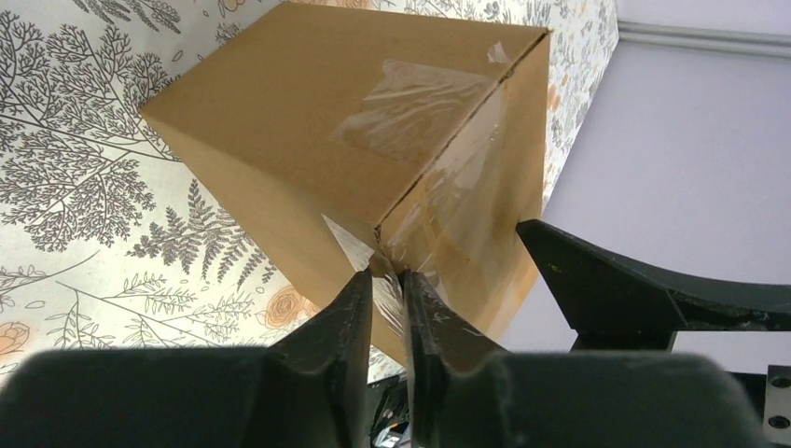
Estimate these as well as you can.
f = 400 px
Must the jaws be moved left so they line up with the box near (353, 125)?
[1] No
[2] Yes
2
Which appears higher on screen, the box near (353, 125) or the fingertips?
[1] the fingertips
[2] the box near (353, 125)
2
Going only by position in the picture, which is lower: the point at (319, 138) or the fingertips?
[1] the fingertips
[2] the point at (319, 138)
1
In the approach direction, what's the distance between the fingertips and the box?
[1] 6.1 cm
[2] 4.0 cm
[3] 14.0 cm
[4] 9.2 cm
2
